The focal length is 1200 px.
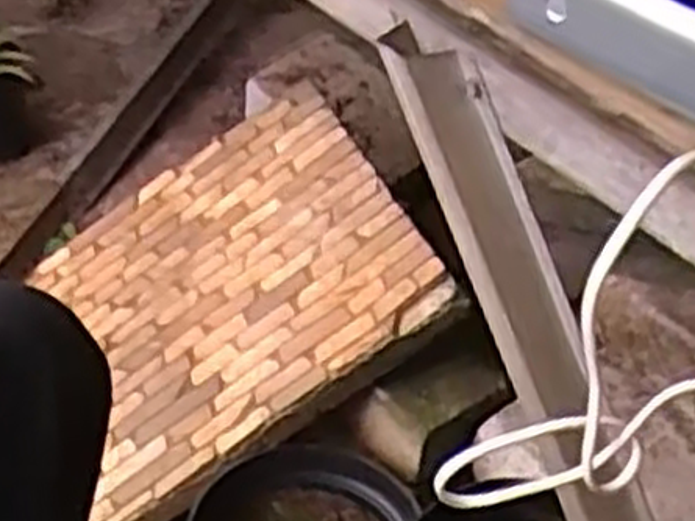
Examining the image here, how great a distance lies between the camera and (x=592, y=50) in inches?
20.43

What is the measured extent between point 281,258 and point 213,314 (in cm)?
7.4

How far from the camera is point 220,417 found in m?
0.954

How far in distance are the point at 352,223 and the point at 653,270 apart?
275 mm

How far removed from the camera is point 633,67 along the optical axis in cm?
50.6

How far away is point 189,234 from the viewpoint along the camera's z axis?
1059 mm

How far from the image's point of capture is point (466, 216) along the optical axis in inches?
25.93

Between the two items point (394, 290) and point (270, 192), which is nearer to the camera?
point (394, 290)

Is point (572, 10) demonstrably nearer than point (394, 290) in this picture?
Yes

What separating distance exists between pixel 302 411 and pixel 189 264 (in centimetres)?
18.6

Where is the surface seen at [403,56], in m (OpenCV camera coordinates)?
(0.029, -0.105, 0.628)

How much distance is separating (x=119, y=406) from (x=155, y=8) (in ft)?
2.459

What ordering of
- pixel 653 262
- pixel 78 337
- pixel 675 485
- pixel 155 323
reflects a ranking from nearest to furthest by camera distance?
pixel 78 337
pixel 653 262
pixel 675 485
pixel 155 323

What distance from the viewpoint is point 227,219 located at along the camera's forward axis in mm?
1051

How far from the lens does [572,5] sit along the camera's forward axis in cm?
51.8

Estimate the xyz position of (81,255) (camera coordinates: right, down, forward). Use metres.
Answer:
(-0.247, -0.005, 1.108)

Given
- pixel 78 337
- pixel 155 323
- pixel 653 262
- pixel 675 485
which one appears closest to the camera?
pixel 78 337

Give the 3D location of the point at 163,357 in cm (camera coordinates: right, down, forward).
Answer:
(-15.5, 8.2, 99.9)

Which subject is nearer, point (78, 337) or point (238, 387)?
point (78, 337)

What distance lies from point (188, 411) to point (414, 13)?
43.8 cm

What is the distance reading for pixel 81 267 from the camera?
3.601ft

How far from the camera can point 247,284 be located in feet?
3.281

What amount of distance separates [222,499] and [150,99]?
1.964ft
